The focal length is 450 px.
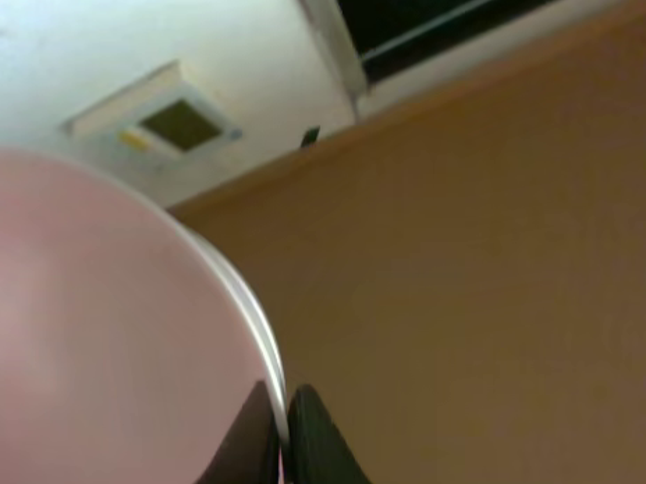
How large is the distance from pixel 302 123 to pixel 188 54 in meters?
0.178

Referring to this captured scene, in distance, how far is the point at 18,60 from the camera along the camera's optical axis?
31.1 centimetres

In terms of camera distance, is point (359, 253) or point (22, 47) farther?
point (359, 253)

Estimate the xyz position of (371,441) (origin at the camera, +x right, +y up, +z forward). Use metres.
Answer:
(0.049, -0.208, 0.476)

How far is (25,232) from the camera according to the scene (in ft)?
0.364

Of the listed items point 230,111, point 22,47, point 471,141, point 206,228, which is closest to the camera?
point 22,47

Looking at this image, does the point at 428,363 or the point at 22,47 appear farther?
the point at 428,363

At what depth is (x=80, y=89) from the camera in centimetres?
35.7

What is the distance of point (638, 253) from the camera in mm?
470

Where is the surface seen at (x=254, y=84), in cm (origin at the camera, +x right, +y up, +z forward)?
(-6.6, 15.1, 42.7)

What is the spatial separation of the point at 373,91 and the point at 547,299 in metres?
0.297

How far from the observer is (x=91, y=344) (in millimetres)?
123

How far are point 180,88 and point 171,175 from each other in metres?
0.158

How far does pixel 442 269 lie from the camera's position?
50.7 centimetres

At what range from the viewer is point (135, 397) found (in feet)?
0.405

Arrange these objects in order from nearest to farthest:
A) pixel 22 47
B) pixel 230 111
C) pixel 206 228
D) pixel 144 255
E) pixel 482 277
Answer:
pixel 144 255 < pixel 22 47 < pixel 230 111 < pixel 482 277 < pixel 206 228

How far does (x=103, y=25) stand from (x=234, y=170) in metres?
0.262

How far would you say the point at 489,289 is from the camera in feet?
1.613

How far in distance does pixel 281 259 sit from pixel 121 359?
1.401ft

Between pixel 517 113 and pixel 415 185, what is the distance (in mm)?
140

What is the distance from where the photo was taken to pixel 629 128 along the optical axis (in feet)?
1.647

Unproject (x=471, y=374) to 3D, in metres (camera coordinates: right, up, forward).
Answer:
(0.150, -0.135, 0.474)

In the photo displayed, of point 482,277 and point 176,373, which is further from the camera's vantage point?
point 482,277
